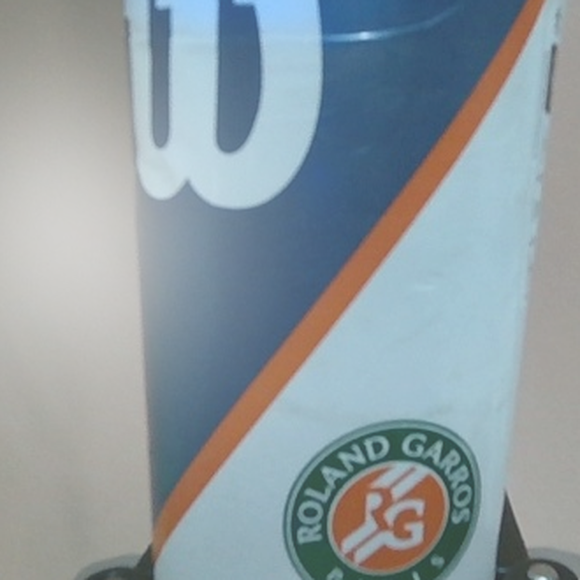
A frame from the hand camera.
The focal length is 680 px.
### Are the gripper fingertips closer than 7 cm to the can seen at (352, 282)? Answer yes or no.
no

